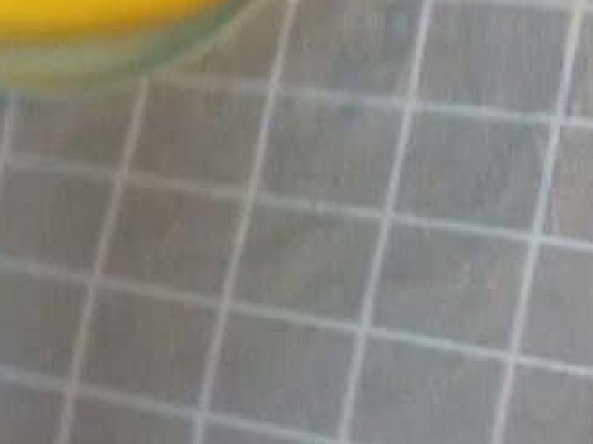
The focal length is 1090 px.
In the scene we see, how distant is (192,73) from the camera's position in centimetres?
39.5

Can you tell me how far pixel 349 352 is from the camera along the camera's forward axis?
0.366m

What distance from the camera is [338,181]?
37.8 centimetres

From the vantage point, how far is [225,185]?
15.17 inches

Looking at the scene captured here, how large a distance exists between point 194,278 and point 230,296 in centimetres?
1.5

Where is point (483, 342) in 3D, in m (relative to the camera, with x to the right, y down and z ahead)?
(0.061, 0.039, 0.359)

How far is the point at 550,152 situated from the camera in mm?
366

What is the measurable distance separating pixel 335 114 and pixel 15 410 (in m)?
0.154

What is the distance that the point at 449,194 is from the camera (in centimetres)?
37.0

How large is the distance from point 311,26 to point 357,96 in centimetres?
3.1

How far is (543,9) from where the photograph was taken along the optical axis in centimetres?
37.5

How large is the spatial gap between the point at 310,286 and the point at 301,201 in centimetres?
3.0

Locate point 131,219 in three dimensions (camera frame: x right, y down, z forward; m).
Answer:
(-0.059, -0.001, 0.390)

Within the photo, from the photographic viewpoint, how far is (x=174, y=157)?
39.1cm

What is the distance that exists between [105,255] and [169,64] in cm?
7.3

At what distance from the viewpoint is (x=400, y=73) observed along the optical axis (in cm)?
38.1

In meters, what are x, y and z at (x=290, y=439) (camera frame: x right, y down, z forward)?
(-0.002, 0.073, 0.365)

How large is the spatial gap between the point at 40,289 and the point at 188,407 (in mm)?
70
